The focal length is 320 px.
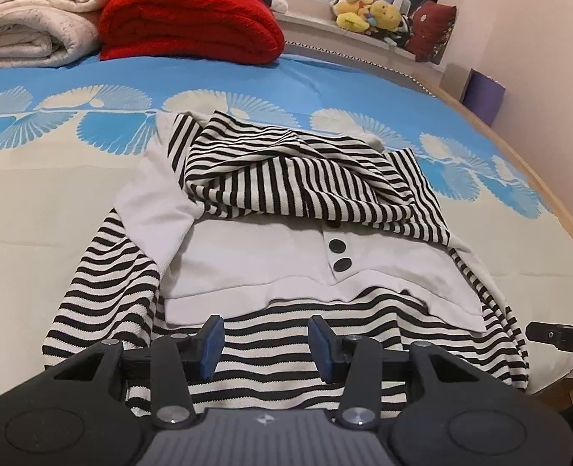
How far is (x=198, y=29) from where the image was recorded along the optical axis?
30.42 inches

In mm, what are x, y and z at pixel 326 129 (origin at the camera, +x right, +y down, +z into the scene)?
(86, -219, 640)

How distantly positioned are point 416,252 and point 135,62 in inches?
34.76

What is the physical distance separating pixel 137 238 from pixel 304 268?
0.176m

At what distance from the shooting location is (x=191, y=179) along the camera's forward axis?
0.361m

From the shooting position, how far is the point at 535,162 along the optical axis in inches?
43.40

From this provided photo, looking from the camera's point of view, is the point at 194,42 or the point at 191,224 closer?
the point at 191,224

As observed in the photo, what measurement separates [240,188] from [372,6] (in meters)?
1.546

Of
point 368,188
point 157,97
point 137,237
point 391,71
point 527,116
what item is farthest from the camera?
point 391,71

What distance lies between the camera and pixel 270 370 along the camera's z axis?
235 mm

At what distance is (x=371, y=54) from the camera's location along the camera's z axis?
1374 millimetres

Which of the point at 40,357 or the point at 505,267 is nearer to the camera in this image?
the point at 40,357

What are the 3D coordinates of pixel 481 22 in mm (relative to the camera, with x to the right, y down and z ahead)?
(1097, -1179, 1203)

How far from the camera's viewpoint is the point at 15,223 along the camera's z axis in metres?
0.281

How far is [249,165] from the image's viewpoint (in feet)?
1.282

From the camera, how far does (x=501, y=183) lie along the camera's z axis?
72.6 cm

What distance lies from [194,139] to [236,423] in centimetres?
45.5

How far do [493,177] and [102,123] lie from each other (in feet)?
3.087

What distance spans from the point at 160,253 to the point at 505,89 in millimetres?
1713

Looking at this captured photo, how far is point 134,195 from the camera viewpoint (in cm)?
34.4

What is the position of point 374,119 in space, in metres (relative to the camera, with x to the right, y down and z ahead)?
(0.232, -0.299, 0.768)

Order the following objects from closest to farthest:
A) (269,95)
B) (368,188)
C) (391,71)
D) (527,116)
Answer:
(368,188), (269,95), (527,116), (391,71)

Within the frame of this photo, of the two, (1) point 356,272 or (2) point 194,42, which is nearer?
(1) point 356,272
